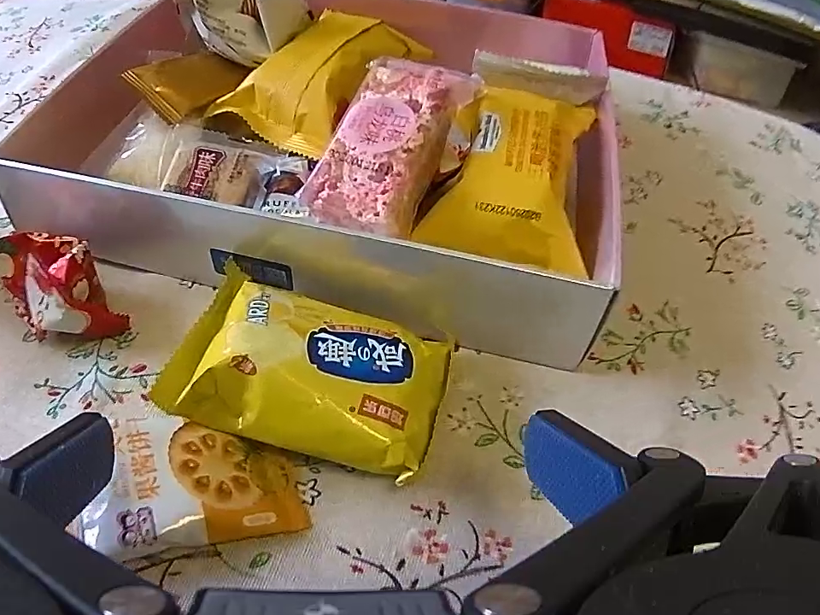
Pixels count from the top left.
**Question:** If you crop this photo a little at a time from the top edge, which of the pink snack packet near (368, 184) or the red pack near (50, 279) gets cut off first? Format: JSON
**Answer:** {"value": "the pink snack packet"}

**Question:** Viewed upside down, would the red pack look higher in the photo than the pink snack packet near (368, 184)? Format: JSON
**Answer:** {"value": "yes"}

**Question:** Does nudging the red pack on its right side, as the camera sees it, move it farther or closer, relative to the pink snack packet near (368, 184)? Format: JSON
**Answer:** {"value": "farther"}

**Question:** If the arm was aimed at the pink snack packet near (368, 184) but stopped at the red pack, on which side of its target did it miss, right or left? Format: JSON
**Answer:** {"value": "left"}

